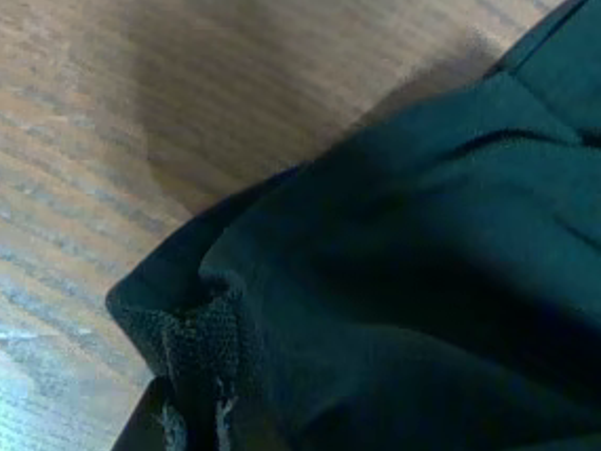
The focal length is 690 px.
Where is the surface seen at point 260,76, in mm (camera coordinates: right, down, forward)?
(-15, -55, 250)

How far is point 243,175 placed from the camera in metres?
0.247

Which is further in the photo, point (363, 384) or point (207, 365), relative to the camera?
point (363, 384)

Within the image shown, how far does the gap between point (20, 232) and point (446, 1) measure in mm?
185

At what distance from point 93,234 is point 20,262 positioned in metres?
0.026

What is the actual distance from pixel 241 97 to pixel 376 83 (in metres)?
0.054

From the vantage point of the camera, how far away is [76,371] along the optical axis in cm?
22.8

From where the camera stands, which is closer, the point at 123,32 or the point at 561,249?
the point at 123,32

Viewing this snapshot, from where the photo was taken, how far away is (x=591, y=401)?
0.294 meters

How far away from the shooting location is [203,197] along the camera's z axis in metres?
0.242

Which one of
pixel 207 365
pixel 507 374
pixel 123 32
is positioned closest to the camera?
pixel 207 365

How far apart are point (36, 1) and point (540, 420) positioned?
0.243 metres

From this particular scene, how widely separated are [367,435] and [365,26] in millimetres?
153

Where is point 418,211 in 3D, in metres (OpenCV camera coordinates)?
(0.043, -0.006, 0.266)

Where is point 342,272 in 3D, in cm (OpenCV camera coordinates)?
(1.4, 1.7, 26.0)

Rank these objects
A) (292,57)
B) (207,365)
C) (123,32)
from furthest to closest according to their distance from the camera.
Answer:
(292,57) > (123,32) > (207,365)

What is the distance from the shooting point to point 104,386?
23.1cm

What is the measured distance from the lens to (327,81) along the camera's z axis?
0.849 ft

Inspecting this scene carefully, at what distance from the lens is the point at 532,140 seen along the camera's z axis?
0.910 feet

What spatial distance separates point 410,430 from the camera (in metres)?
0.267

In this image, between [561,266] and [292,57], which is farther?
[561,266]

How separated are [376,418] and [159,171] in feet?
0.394

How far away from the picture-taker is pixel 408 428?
0.266 meters
